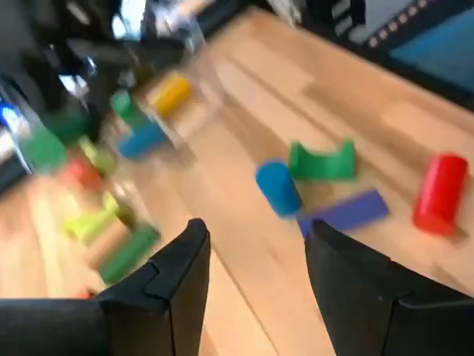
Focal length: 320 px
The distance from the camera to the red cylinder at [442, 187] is twenty-five centimetres.
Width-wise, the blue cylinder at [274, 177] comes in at three centimetres.
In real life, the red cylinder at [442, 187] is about six centimetres long.
